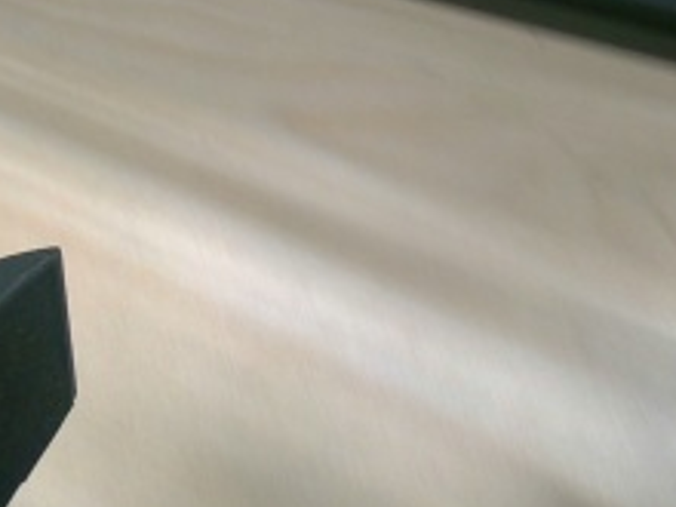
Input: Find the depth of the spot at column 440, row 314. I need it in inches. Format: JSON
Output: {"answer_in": 3.8}
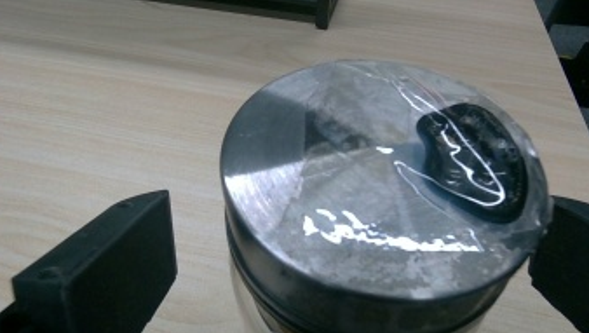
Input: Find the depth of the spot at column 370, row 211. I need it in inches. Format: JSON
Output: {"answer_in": 2.1}
